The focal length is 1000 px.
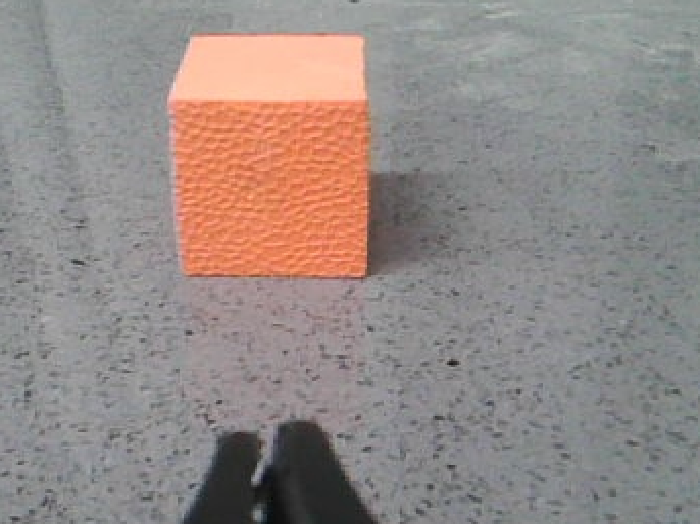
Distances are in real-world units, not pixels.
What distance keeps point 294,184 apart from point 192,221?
0.112ft

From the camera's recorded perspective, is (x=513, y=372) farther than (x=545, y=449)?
Yes

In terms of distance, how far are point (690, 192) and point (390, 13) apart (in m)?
0.261

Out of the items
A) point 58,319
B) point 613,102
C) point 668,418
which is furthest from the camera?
point 613,102

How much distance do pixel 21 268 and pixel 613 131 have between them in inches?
9.81

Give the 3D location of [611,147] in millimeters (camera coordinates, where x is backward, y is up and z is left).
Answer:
(-415, 46, -105)

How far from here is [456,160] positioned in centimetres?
40.3

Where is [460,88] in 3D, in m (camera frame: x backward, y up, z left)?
(-0.477, 0.082, -0.052)

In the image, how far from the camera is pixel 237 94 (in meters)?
0.291

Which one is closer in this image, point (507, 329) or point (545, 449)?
point (545, 449)

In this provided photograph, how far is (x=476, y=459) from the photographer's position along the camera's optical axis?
0.247 metres

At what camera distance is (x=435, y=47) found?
53.0 cm

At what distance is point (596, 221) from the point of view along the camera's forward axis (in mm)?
358

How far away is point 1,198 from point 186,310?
11.0 cm

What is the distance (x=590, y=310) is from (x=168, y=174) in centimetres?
16.9

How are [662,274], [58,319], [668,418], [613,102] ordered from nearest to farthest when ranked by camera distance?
[668,418]
[58,319]
[662,274]
[613,102]

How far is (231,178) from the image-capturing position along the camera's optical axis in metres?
0.301

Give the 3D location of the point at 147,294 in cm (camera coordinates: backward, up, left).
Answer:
(-30.8, -1.0, 6.3)

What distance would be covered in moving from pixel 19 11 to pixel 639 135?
0.364 m

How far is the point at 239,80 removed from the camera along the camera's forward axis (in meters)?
0.301

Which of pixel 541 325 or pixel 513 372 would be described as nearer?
pixel 513 372

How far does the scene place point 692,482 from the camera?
9.56 inches

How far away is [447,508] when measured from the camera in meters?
0.232
